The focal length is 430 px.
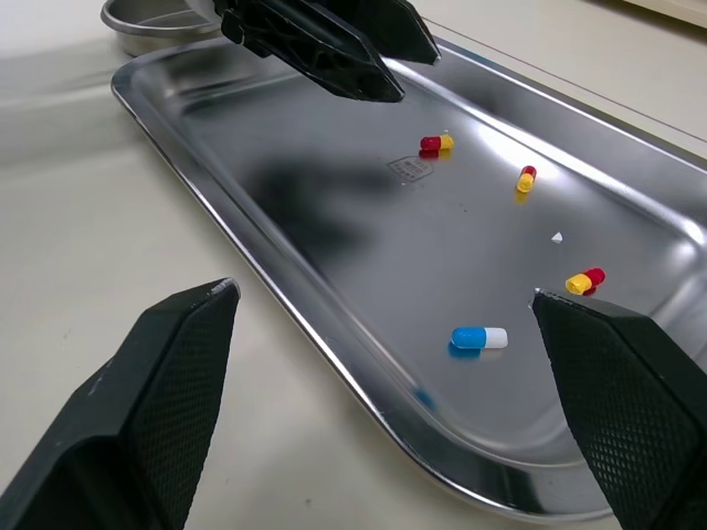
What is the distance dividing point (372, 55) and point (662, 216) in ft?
0.54

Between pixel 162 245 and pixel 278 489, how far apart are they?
0.11 meters

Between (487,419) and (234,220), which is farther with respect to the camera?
(234,220)

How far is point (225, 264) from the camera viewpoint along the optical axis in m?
0.17

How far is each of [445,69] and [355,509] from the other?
0.897ft

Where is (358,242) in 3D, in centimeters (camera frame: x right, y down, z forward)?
(0.3, -1.2, 19.1)

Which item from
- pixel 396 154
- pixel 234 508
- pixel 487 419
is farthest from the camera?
pixel 396 154

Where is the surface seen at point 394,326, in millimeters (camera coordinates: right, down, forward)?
(16, 21, 160)

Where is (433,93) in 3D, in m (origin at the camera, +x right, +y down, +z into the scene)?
(0.056, -0.122, 0.294)

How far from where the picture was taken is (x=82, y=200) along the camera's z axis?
0.20m

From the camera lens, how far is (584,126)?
23.5 centimetres

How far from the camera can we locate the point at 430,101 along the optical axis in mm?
289

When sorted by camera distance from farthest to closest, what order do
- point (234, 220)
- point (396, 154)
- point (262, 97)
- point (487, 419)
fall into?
point (262, 97) → point (396, 154) → point (234, 220) → point (487, 419)

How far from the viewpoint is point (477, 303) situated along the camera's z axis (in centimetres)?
17.1

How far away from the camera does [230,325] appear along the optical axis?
0.10 m

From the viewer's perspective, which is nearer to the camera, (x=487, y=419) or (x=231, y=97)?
(x=487, y=419)

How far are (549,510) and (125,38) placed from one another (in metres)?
0.36

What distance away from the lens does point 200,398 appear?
7.7cm

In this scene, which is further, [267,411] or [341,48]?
[341,48]

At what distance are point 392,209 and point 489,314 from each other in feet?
0.23

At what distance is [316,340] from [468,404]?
5.4cm

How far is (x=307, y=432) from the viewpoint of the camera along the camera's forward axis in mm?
129

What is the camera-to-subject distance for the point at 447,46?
290 mm
